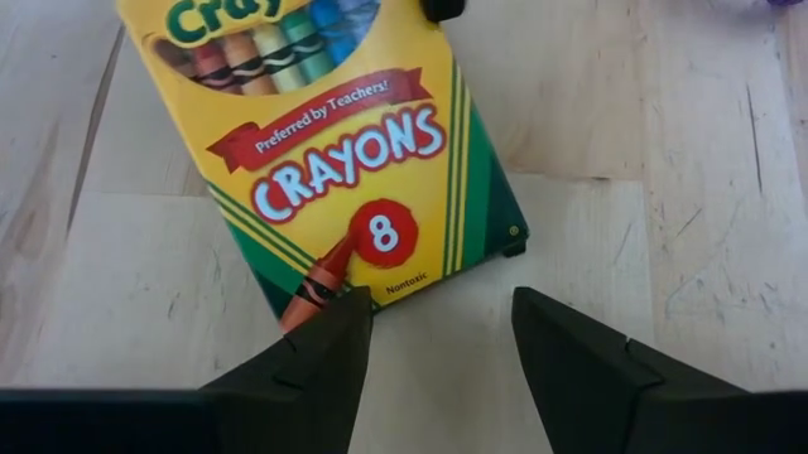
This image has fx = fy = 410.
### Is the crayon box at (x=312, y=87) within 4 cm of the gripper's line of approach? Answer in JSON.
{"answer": false}

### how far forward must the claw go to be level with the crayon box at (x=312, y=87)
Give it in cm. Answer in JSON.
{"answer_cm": 0.5}

